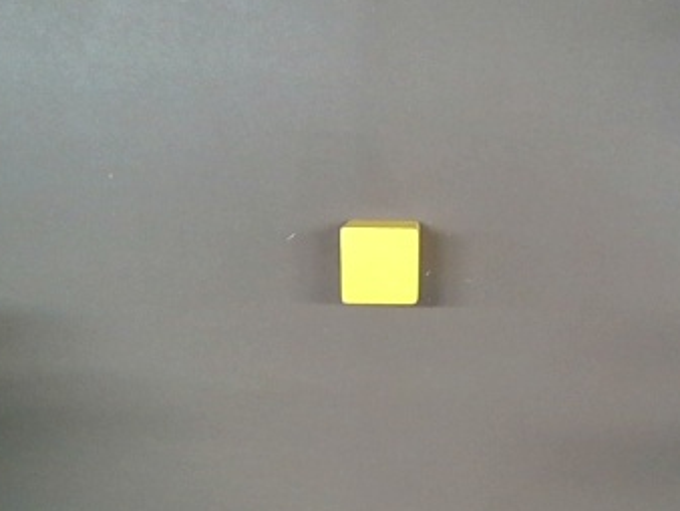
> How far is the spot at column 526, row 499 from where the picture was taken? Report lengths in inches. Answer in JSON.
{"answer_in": 22}
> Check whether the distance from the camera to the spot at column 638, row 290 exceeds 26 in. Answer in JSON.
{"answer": false}
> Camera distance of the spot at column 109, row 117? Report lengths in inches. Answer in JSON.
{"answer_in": 23}
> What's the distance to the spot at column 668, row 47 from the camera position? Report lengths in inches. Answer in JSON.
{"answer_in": 20}
